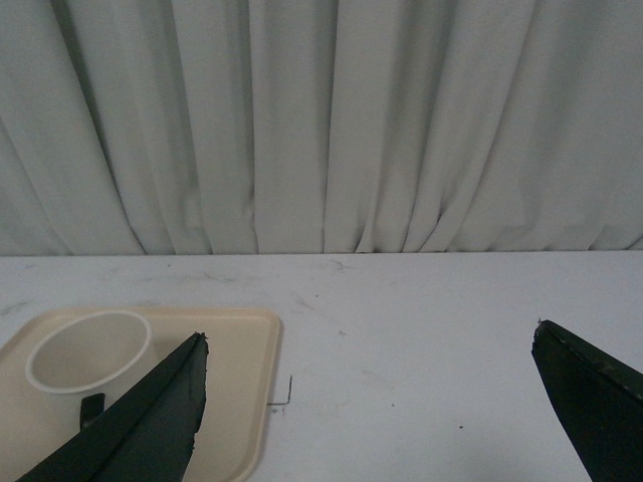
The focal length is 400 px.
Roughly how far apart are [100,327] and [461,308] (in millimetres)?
423

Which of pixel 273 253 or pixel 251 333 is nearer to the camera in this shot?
pixel 251 333

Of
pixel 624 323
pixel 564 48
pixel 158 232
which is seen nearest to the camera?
pixel 564 48

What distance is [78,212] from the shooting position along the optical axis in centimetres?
57.8

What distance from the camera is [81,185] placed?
549mm

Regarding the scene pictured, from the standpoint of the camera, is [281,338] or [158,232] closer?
[281,338]

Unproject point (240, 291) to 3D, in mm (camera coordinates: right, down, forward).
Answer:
(-114, 64, 560)

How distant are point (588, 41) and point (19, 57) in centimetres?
64.8

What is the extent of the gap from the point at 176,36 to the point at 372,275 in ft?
1.302

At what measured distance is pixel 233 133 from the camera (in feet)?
1.634

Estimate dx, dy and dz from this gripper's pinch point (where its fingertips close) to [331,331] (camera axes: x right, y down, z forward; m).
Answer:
(0.003, 0.083, 0.392)

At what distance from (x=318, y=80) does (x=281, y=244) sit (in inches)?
9.86

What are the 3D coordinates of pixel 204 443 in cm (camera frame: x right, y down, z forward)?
(-10.7, 18.1, 36.3)

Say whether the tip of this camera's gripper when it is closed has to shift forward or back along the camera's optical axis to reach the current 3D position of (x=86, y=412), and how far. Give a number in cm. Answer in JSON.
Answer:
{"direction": "forward", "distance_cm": 19.2}

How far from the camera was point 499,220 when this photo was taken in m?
0.593

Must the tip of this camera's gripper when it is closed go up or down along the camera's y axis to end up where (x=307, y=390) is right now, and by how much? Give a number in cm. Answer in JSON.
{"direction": "down", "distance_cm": 12.8}

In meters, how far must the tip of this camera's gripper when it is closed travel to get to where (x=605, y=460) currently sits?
0.057

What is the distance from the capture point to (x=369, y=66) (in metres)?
0.446

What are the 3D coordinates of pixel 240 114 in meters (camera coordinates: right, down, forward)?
(-0.099, -0.161, 0.489)

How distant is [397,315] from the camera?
51.9 centimetres

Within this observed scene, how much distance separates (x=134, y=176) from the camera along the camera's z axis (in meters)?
0.548

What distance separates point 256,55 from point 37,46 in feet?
0.808

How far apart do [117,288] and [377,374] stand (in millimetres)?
382

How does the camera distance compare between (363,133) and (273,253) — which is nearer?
(363,133)

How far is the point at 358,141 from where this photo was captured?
0.499 m

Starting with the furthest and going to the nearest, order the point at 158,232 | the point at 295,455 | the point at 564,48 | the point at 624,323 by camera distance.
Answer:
the point at 158,232
the point at 624,323
the point at 564,48
the point at 295,455

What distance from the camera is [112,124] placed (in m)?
0.506
